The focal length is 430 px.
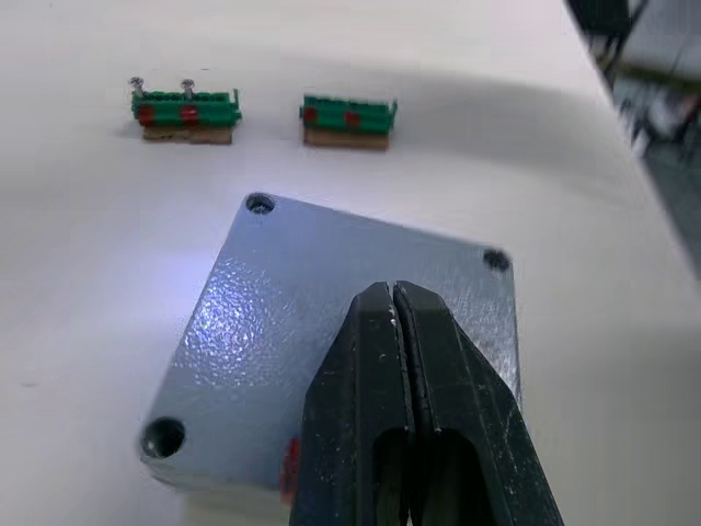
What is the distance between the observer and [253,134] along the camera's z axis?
0.215m

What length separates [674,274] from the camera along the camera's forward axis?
0.200 metres

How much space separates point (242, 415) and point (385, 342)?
36 millimetres

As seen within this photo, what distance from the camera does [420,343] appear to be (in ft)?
0.228

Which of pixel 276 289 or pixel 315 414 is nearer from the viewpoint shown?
pixel 315 414

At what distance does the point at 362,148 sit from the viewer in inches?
8.64

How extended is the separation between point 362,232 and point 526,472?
76 millimetres

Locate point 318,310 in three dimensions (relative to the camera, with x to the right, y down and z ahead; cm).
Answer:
(-0.8, 1.1, 10.3)

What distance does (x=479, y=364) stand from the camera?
0.069m

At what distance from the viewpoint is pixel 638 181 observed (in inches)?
9.49

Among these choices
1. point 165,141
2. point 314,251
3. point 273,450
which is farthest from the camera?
point 165,141

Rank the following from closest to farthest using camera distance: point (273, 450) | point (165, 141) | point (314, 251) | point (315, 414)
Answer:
point (315, 414) < point (273, 450) < point (314, 251) < point (165, 141)

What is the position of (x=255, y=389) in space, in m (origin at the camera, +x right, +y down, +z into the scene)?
(-0.020, 0.026, 0.090)

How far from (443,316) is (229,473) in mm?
49

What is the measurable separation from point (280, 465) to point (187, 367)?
0.029m

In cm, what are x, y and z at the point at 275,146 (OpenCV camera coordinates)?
(-3.8, -5.8, 21.2)

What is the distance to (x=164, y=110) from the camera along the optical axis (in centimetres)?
19.5

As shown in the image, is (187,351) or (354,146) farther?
(354,146)

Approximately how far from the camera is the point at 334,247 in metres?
0.116

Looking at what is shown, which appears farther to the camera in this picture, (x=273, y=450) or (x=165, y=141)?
(x=165, y=141)

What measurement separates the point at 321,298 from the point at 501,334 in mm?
45

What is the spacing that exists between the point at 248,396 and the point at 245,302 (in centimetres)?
2.3

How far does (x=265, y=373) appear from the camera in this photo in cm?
9.3
